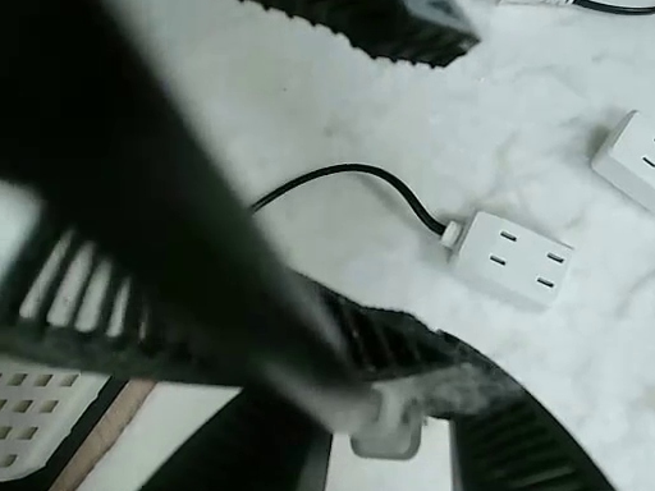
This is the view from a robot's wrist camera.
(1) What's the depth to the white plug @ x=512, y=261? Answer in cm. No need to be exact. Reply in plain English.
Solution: Maybe 26 cm.
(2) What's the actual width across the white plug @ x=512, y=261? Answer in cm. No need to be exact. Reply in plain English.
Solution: It measures about 3 cm.
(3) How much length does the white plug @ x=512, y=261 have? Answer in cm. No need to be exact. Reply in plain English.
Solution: I'd say 5 cm.
